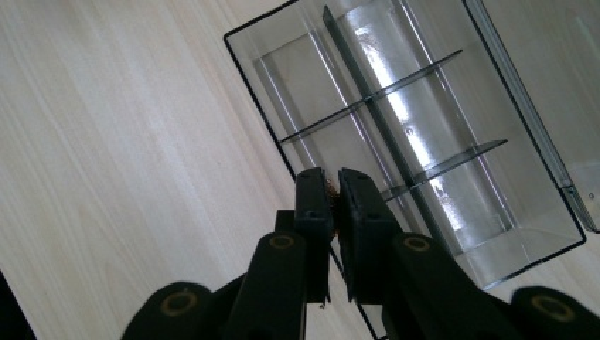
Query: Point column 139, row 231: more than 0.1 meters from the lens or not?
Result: yes
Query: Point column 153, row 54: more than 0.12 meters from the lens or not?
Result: yes
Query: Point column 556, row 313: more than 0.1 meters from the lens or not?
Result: no
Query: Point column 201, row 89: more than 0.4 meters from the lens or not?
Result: no
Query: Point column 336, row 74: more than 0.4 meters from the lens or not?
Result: no
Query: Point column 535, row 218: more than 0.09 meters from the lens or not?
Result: yes
